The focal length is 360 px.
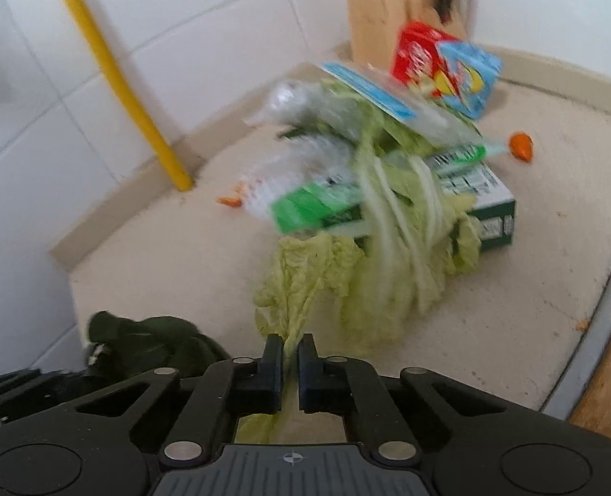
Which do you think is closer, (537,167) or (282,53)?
(537,167)

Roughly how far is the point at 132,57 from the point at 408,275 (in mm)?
369

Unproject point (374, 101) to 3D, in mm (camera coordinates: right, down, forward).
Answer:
(50, -105, 239)

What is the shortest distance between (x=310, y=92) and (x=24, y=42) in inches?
12.29

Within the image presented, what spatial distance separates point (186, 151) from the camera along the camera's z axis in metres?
0.418

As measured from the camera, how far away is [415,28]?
0.297 metres

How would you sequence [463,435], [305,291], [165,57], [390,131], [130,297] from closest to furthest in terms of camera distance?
[463,435]
[305,291]
[390,131]
[130,297]
[165,57]

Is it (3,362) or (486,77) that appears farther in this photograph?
(3,362)

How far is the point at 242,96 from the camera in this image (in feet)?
1.452

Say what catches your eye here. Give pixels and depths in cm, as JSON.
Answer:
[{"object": "napa cabbage leaf", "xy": [307, 271], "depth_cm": 14.6}]

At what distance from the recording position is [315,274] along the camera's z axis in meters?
0.146

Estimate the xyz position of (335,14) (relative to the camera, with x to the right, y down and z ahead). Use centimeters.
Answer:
(4.6, -35.0, 45.8)

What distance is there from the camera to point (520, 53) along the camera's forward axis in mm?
335

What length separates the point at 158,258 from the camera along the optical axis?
1.084 ft

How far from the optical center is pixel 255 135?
0.442 m

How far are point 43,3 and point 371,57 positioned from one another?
39.4 cm

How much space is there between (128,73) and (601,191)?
47.9 centimetres

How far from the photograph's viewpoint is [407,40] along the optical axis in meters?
0.304
